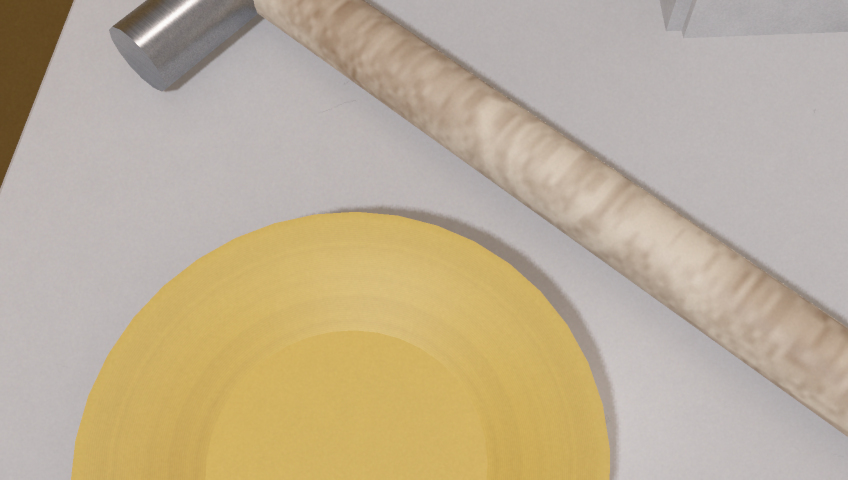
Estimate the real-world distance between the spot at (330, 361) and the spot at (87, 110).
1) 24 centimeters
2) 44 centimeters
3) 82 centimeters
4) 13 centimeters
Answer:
4) 13 centimeters
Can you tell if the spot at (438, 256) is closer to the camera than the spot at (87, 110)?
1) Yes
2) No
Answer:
1) Yes
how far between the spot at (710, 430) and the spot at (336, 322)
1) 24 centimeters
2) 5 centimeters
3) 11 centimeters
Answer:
3) 11 centimeters
